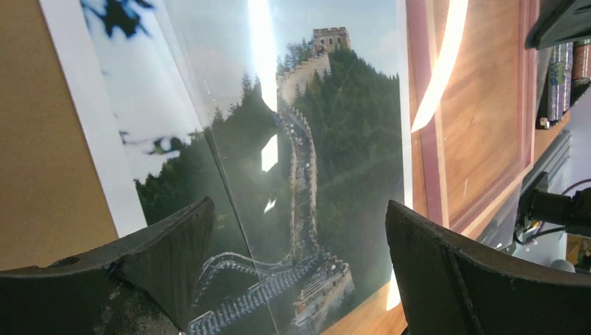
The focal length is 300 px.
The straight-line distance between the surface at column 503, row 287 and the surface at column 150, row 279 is 9.0 cm.
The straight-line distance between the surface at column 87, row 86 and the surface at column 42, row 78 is 1.8 cm.
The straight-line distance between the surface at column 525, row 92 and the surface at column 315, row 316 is 54.4 cm.
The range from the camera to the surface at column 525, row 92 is 54.0 cm.
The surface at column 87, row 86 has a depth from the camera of 16.0 cm.
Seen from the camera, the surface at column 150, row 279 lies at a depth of 8.6 cm.
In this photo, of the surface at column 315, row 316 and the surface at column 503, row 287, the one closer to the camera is the surface at column 503, row 287.
